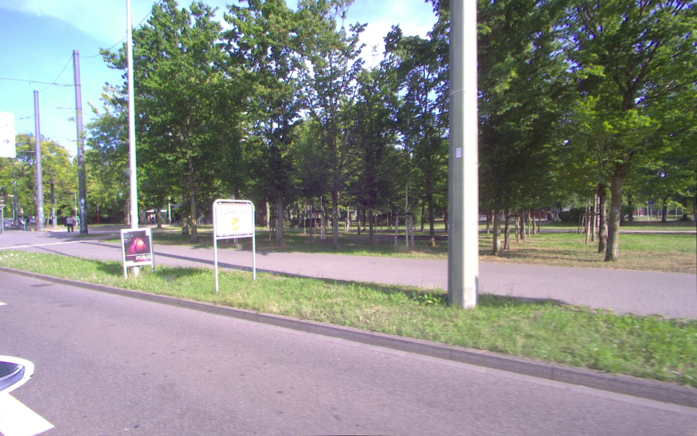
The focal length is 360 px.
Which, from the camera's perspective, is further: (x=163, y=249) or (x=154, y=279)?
(x=163, y=249)

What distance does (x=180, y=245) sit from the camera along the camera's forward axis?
1678cm

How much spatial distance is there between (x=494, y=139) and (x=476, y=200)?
18.9 feet

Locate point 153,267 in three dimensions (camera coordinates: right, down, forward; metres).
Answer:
(-5.00, 1.06, 9.08)

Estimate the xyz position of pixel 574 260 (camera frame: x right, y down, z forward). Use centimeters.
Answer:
(634, 97, 1002)

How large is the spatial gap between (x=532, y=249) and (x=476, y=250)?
935 centimetres

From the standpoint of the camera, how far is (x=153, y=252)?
29.8 ft

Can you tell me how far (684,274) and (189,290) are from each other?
10.3 metres

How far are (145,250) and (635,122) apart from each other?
11604 millimetres

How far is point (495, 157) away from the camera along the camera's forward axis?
9167mm

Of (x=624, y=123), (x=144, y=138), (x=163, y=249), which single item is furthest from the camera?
(x=144, y=138)

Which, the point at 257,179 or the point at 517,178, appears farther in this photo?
the point at 257,179

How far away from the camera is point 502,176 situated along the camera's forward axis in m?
10.1

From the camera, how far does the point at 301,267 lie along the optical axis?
9.55 m

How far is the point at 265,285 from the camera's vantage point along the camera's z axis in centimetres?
719

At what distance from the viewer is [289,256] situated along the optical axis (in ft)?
37.9

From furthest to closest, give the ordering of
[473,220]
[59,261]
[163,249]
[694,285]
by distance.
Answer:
[163,249], [59,261], [694,285], [473,220]

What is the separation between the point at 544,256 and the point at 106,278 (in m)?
12.0

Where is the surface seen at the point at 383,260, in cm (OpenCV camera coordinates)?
(100, 99, 1034)

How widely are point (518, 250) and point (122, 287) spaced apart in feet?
41.0

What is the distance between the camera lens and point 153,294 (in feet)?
23.5

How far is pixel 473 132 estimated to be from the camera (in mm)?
5319

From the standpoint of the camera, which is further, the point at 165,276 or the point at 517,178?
the point at 517,178
